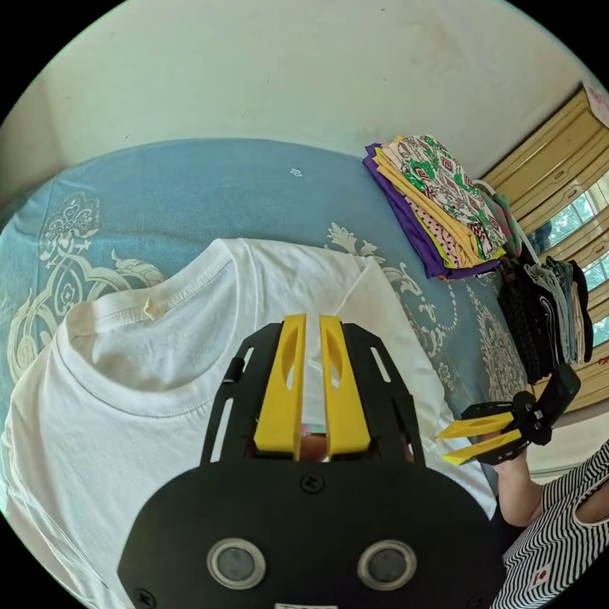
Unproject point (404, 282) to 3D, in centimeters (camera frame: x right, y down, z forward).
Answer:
(18.3, -4.4, 36.2)

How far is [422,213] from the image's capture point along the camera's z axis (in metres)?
0.400

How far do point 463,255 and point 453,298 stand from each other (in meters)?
0.123

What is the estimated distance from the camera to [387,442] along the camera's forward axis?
55 mm

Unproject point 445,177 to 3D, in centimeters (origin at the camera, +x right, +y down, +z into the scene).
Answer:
(36.8, -34.8, 42.7)

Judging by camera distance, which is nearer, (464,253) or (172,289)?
(172,289)

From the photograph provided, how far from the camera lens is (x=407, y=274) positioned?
38.0 cm

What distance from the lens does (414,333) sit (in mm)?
296

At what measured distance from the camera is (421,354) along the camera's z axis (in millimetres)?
282

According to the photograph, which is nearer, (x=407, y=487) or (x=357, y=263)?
(x=407, y=487)

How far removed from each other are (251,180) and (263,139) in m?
0.180

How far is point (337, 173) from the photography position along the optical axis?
43.1 cm

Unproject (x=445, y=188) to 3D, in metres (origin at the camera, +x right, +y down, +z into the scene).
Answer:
(0.318, -0.277, 0.380)

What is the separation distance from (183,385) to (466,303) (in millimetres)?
616

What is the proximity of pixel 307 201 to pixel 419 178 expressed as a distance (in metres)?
0.262

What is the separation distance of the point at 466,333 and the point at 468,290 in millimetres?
177

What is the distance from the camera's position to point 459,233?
343 mm

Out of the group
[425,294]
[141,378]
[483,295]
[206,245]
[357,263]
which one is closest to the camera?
[141,378]

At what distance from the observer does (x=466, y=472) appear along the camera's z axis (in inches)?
8.62

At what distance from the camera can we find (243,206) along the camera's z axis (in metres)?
0.281

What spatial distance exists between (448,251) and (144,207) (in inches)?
20.85

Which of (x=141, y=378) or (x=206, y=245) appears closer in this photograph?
(x=141, y=378)

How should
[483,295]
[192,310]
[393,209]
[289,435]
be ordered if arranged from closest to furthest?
[289,435] → [192,310] → [393,209] → [483,295]
